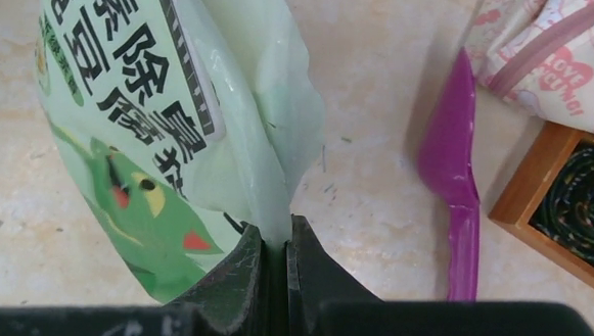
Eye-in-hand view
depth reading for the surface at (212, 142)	0.144 metres.
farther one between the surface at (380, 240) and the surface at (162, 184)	The surface at (380, 240).
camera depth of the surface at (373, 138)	0.376 metres.
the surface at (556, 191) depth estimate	0.336 metres.
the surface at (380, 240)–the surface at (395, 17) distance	0.191 metres.
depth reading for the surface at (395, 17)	0.379 metres.
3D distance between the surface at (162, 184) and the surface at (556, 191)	0.292 metres.
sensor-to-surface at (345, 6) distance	0.377 metres.
